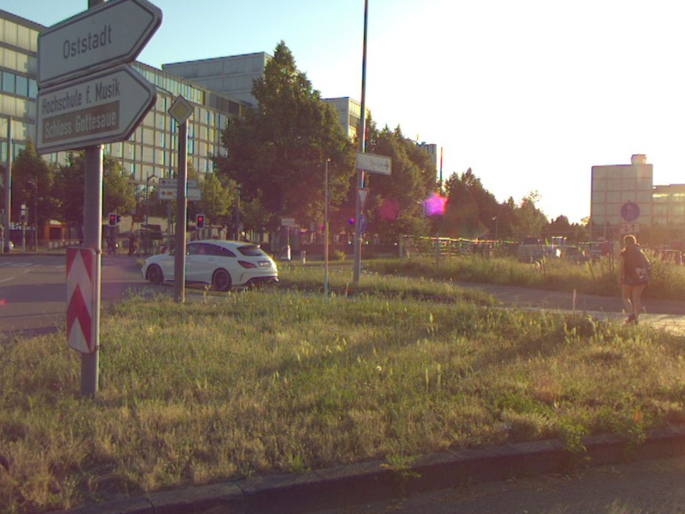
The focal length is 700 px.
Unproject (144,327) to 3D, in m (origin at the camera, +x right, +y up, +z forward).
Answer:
(-2.39, -0.83, 8.21)

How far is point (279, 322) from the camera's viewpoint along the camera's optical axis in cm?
971

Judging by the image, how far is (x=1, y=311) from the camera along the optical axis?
36.5 ft

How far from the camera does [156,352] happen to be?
273 inches

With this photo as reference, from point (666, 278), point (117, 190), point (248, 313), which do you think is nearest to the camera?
point (248, 313)

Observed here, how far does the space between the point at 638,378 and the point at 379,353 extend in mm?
2449

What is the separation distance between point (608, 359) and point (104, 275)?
1667 cm

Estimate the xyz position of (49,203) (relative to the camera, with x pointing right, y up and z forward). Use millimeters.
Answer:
(-32793, 5759, 74316)

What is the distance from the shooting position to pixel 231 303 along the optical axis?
11.4 m

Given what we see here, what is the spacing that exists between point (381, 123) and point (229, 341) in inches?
2500

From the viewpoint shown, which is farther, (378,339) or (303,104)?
(303,104)

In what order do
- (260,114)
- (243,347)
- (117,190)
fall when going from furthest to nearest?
(117,190)
(260,114)
(243,347)

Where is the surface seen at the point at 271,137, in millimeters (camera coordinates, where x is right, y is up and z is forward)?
(-4920, 7890, 47401)

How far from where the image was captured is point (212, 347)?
7415 millimetres

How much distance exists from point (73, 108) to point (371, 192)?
179ft

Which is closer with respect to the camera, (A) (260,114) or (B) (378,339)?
(B) (378,339)

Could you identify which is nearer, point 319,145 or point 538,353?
point 538,353

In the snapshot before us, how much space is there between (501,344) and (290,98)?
39.7m

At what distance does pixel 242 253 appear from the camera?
1938 centimetres

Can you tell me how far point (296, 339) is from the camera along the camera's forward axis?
8.43 metres

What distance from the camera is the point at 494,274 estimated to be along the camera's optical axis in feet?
90.4

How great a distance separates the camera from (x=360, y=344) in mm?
8108

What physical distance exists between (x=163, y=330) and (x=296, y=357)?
6.34 ft
